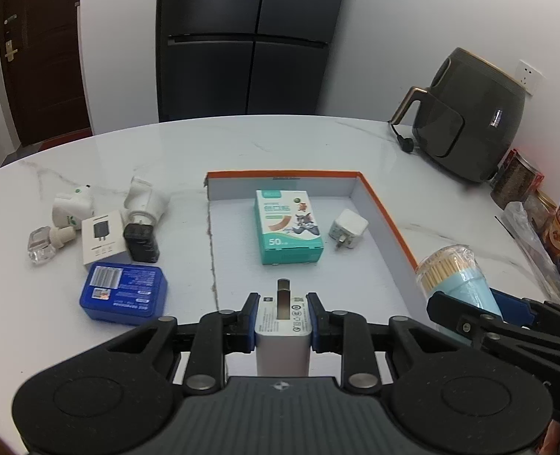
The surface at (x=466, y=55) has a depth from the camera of 42.9 cm.
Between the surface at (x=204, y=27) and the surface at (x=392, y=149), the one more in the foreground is the surface at (x=392, y=149).
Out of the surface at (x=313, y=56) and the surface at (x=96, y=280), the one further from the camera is the surface at (x=313, y=56).
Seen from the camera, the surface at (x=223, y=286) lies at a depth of 29.8 cm.
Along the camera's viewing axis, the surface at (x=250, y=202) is 39.4 cm out.
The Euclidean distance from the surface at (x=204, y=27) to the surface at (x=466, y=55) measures 104.6 cm.
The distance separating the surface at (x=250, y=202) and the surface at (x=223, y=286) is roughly 14.1 cm.
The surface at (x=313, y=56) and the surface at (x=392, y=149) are 93.3 cm apart.
